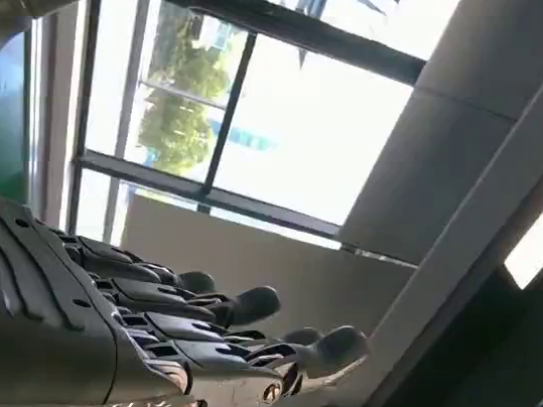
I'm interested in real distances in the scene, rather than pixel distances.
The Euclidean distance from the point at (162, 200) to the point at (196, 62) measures 1.11 metres.
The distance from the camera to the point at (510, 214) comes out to 3.31 metres.
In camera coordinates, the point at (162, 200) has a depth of 3.49 metres.
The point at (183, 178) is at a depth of 3.57 metres.
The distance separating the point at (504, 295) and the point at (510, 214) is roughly 0.66 metres.
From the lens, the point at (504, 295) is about 3.46 metres away.
